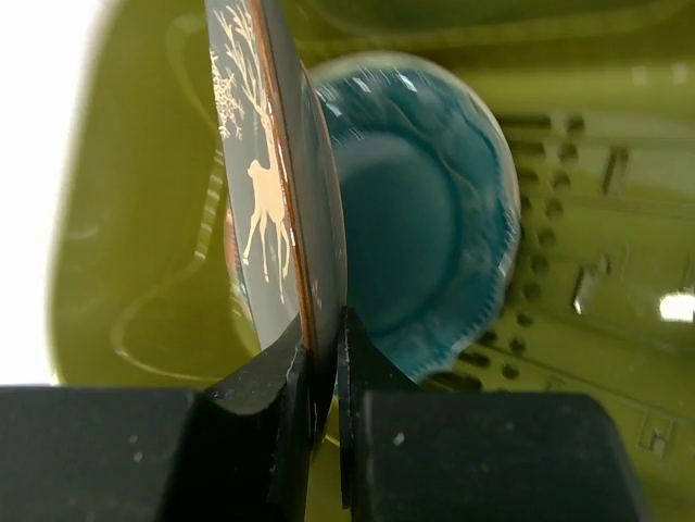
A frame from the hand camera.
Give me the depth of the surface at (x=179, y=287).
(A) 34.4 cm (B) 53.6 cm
(A)
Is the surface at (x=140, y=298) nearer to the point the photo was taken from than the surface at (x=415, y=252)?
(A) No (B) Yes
(A)
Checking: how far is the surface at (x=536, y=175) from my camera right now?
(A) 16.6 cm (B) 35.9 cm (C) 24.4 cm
(C)
